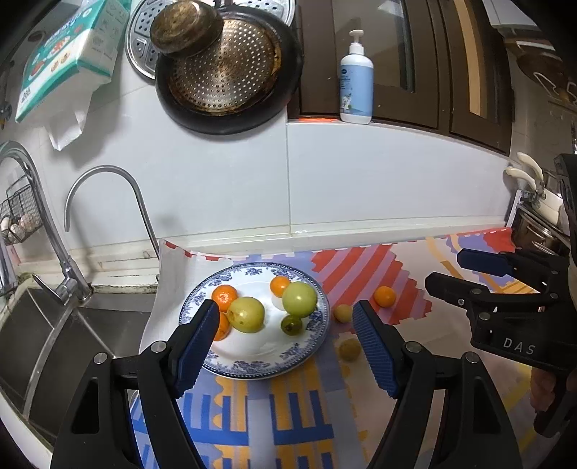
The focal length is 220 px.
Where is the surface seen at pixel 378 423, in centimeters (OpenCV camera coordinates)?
(9.8, 18.9, 16.4)

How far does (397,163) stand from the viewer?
36.1cm

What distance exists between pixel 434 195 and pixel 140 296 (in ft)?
2.135

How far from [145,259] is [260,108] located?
0.369 m

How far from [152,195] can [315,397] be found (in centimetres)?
40.9

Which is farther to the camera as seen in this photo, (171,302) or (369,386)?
(171,302)

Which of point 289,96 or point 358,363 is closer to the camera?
point 358,363

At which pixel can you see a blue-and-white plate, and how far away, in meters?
(308, 351), 0.241 meters

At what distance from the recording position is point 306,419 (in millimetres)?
179

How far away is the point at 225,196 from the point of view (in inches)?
14.51

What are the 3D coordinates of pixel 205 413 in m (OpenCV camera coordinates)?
(-0.088, 0.186, 0.181)

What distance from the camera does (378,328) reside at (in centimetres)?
8.6

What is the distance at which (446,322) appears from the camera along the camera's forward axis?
262mm

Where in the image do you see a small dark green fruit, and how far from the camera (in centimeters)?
[291,325], 26.4 centimeters

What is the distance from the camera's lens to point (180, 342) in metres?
0.076

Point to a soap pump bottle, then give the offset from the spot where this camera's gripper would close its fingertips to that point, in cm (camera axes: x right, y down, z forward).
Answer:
(356, 83), offset (11.8, -30.4, 15.3)

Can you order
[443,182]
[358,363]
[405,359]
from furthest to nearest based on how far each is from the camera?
[443,182], [358,363], [405,359]

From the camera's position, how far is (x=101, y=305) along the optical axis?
33.3cm

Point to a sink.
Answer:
(54, 343)

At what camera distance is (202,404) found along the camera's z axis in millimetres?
189

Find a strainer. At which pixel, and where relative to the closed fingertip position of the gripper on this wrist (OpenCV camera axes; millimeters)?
[231, 72], offset (-73, -266, 94)

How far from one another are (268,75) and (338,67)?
18.2 centimetres
